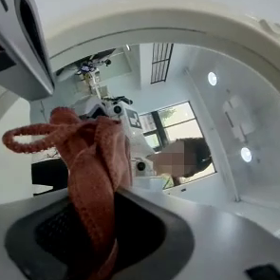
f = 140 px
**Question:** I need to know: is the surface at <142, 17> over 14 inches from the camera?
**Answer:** No.

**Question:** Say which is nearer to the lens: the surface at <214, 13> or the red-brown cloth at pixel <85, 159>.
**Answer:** red-brown cloth at pixel <85, 159>

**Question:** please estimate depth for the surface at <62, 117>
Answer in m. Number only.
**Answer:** 0.099

